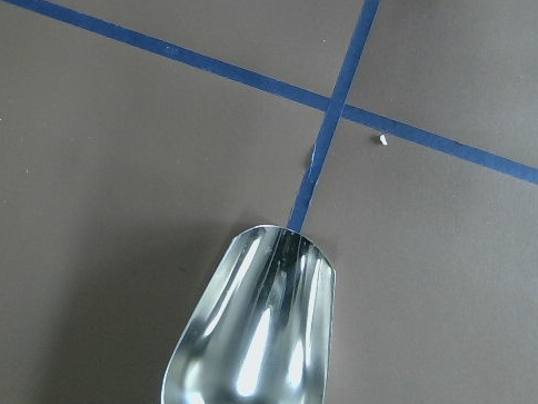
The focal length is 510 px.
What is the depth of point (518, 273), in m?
0.350
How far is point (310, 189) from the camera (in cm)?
35.1
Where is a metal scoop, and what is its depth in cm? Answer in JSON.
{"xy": [253, 345], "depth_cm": 31.9}
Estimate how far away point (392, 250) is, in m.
0.350
